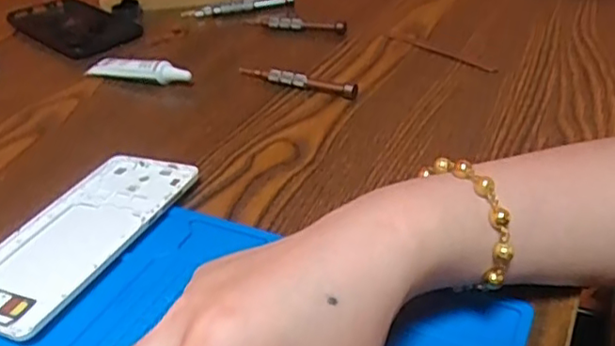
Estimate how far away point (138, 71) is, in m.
0.509
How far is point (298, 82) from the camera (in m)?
0.483
